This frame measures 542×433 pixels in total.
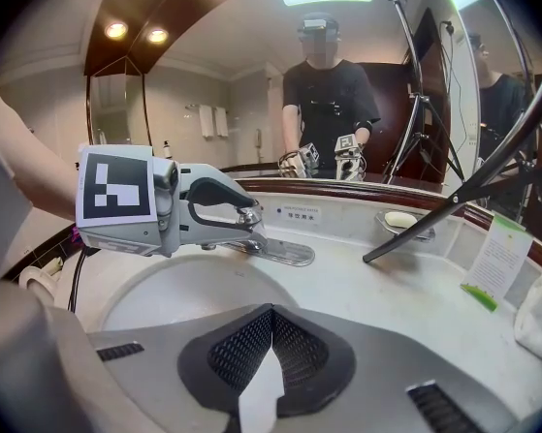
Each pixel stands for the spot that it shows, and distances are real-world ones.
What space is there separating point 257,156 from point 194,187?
1.87m

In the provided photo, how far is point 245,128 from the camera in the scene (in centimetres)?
175.3

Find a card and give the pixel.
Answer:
[500,255]

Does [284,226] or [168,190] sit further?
[284,226]

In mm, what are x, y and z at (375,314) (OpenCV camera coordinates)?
(144, 132, 149)

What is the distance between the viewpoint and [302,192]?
315 millimetres

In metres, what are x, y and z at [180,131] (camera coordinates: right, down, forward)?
(-0.892, -0.862, 1.235)

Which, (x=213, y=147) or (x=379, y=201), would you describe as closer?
(x=379, y=201)

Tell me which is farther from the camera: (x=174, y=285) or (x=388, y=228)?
(x=174, y=285)

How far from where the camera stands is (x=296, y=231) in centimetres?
36.5

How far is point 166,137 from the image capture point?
1.13 meters

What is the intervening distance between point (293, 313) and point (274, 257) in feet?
0.65

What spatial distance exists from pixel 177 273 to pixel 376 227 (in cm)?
46.3

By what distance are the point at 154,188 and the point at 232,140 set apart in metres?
2.01

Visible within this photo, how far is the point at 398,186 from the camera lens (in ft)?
0.74

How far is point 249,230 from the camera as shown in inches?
8.07

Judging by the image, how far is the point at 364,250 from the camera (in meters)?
0.27

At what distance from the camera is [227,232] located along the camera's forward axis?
0.581 feet
